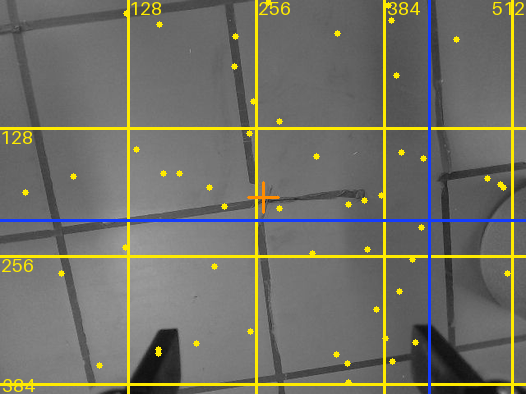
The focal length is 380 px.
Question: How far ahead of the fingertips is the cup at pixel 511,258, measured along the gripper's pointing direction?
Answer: about 26.9 centimeters

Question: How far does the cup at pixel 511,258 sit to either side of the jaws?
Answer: right by 26.5 centimeters

